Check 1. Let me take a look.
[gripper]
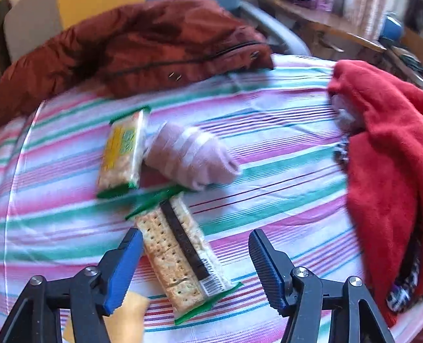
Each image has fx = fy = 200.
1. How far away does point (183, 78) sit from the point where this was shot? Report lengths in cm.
27.7
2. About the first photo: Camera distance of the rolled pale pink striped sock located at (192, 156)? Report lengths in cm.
17.4
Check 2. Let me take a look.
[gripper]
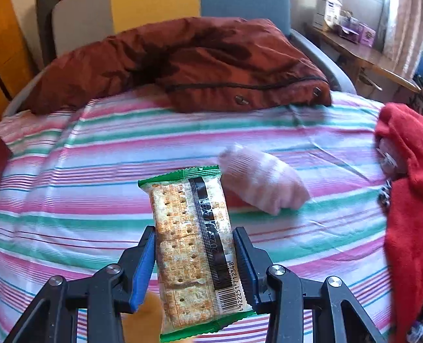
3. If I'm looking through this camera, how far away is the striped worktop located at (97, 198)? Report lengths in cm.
21.0
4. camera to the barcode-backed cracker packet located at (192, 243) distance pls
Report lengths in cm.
10.8
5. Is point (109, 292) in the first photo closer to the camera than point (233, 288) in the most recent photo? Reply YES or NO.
YES
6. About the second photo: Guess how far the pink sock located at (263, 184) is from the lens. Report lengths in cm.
18.9
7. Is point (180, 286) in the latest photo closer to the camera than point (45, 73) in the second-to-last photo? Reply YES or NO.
YES
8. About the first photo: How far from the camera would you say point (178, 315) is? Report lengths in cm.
13.2
